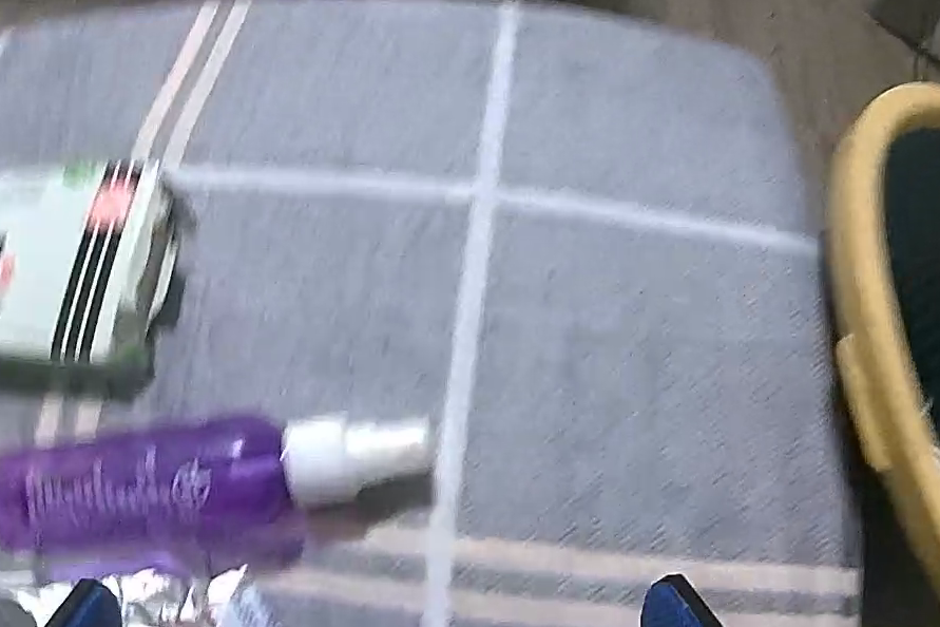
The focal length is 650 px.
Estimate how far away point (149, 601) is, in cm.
17.0
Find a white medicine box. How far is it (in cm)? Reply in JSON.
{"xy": [20, 274], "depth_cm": 19.0}
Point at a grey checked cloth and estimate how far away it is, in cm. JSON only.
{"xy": [600, 352], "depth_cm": 19.0}
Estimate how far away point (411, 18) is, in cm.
23.6
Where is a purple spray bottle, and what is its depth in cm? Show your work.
Position in the image: (169, 495)
Edge pixels: (207, 420), (209, 552)
Span in pixels = sqrt((209 - 207)**2 + (552 - 420)**2) = 132 px
Real span ~ 3.5 cm
Depth = focal length * real span / span in pixels = 650 * 3.5 / 132 = 17.2 cm
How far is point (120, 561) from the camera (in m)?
0.17
